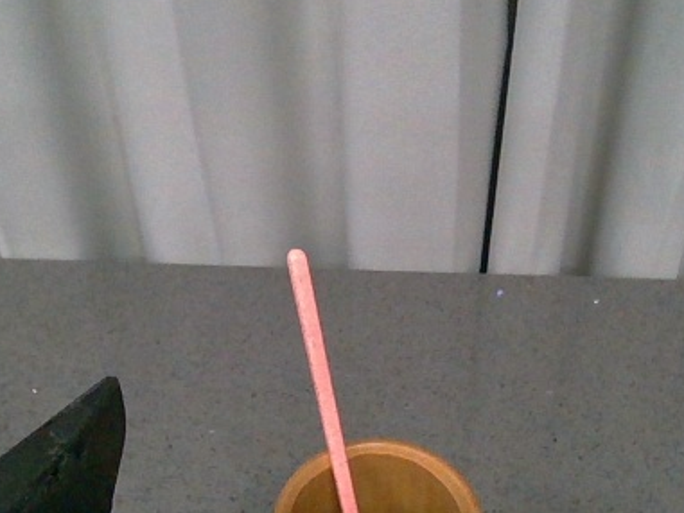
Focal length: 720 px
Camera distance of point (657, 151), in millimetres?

It's roughly 597mm from the lens.

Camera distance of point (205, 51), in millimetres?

It's roughly 556mm from the lens.

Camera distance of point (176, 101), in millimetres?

It's roughly 581mm from the lens.

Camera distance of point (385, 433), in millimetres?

It's roughly 489mm from the lens.

